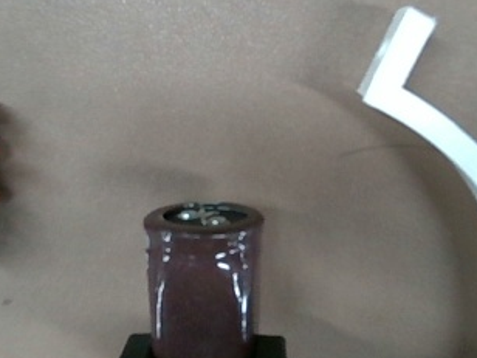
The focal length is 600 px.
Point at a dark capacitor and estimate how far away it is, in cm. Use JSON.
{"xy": [202, 327], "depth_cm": 14.0}
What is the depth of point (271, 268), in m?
0.18
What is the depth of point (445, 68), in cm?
16.8
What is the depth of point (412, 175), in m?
0.17
